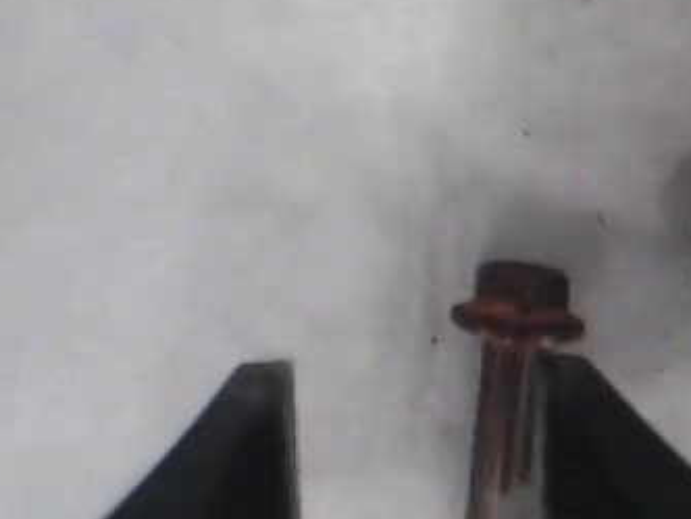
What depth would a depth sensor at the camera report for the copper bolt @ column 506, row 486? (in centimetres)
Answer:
16.6
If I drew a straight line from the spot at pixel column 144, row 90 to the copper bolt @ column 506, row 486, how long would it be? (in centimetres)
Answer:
9.0
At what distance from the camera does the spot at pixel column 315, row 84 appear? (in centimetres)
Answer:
17.6
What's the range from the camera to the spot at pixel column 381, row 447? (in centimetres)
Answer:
17.5
